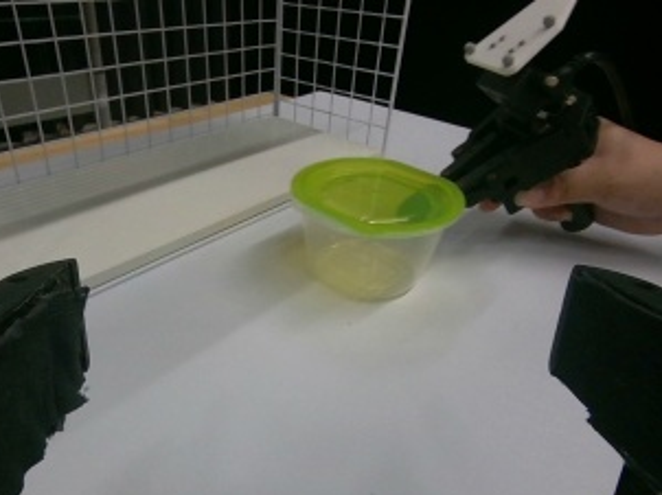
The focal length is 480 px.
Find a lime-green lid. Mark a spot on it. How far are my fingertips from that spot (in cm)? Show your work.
Where the fingertips would meet: at (317, 290), depth ≈ 11.2 cm
Lime-green lid: at (378, 196), depth ≈ 33.1 cm
Ahead = object depth - fingertip depth = 33.1 - 11.2 = 21.9 cm
Right of the fingertips ≈ 6.3 cm
Down from the fingertips ≈ -5.3 cm
Total distance = √(ahead² + right² + down²) = √(21.9² + 6.3² + (-5.3)²) = 23.4 cm
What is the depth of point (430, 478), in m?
0.200
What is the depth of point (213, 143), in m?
0.484
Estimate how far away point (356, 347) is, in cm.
26.7
